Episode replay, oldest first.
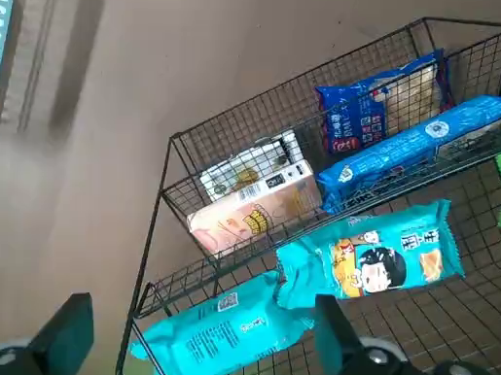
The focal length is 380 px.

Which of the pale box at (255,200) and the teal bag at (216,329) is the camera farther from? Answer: the pale box
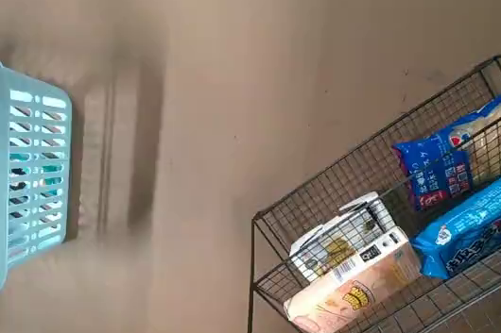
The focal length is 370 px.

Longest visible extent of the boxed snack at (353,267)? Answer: ~5.9 inches
